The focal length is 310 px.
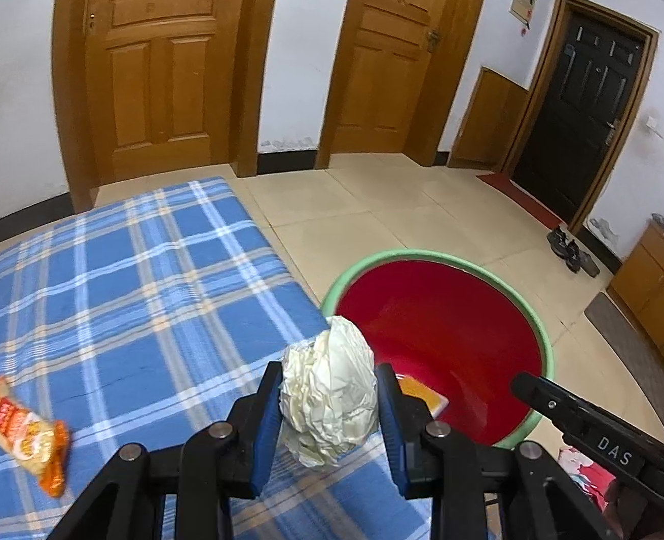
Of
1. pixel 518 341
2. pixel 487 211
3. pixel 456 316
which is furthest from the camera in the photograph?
pixel 487 211

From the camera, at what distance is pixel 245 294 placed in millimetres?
242

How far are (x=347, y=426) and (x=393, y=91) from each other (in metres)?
2.187

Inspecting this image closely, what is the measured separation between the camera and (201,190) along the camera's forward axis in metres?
0.347

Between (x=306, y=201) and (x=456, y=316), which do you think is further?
(x=306, y=201)

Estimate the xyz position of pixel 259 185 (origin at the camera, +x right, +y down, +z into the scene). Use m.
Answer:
(-0.365, -0.428, 1.506)

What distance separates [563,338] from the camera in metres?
1.081

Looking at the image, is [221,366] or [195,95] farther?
[195,95]

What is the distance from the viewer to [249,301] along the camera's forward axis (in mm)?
237

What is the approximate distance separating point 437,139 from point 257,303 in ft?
7.208

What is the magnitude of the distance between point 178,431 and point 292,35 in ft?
5.028

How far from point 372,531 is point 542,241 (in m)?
2.114

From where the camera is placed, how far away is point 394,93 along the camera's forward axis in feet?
6.071

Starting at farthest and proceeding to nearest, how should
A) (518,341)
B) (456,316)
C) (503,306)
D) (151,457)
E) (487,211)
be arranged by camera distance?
(487,211)
(456,316)
(503,306)
(518,341)
(151,457)

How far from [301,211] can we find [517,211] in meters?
1.598

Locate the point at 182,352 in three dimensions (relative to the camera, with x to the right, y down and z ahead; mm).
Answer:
(-105, 56, 195)

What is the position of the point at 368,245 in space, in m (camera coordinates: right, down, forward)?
(0.150, -0.100, 1.286)

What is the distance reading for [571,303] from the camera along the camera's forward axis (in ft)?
4.225

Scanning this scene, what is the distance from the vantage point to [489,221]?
1713 millimetres

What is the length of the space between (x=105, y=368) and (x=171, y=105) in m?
1.571

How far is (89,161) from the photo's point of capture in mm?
1151

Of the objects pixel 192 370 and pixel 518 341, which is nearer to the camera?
pixel 192 370

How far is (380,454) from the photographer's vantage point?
0.166 metres
